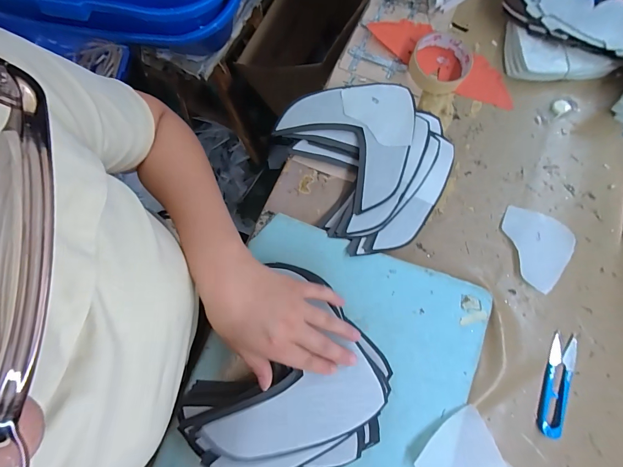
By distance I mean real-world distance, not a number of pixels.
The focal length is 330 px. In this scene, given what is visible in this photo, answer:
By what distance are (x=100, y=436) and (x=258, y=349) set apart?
12.1 centimetres

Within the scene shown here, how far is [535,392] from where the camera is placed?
1.272 feet

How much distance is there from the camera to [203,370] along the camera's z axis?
1.237ft

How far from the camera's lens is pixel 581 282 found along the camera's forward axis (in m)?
0.40

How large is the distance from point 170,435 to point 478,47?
0.66 m

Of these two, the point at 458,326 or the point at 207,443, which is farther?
the point at 458,326

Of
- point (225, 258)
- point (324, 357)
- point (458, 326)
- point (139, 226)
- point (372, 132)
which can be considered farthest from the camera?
point (372, 132)

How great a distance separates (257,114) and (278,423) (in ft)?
3.15

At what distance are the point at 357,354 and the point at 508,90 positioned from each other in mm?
424

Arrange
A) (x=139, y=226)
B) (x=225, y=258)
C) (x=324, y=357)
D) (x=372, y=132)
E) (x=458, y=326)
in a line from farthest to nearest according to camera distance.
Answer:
(x=372, y=132) > (x=458, y=326) > (x=324, y=357) > (x=225, y=258) > (x=139, y=226)

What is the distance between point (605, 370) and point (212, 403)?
0.46m

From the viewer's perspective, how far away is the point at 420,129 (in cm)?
43.1

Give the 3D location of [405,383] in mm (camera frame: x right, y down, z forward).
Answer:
(105, 167, 364)

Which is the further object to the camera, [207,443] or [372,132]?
[372,132]

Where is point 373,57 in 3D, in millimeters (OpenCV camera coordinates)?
(91, -257, 476)

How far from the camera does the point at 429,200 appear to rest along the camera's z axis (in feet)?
1.39

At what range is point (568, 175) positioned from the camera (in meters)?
0.44

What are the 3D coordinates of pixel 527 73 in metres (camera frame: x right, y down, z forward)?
(0.298, -0.221, 0.450)

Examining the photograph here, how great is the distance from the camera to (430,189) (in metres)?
0.42

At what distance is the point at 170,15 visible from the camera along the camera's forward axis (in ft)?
1.75

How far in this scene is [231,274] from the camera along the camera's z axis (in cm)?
28.4

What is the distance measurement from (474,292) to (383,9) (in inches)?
16.86

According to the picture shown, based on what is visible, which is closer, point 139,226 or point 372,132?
point 139,226
